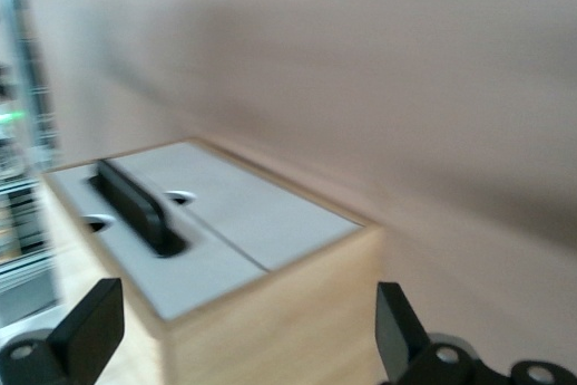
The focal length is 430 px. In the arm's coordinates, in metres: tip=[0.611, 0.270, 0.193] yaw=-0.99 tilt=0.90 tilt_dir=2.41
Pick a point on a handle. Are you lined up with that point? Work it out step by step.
Handle: at (135, 205)
Going straight down, the gripper lands at: (488, 164)
Error right in the picture ≈ -0.221 m
Error up in the picture ≈ -0.064 m
Picture right, in the arm's axes = (cos(yaw), sin(yaw)) = (cos(-0.99), sin(-0.99)) = (0.549, -0.836)
Picture up, in the arm's axes = (-sin(yaw), cos(yaw)) = (0.836, 0.549)
Move = error right · picture right + error up · picture up = -0.221 · (0.549, -0.836) + (-0.064) · (0.836, 0.549) = (-0.175, 0.150) m
Goal = tip + move = (0.611, 0.270) + (-0.175, 0.150) = (0.436, 0.420) m
Distance to move = √((-0.175)² + 0.150²) = 0.230 m
Lined up (within 0.02 m)? 0.230 ≥ 0.02, so no
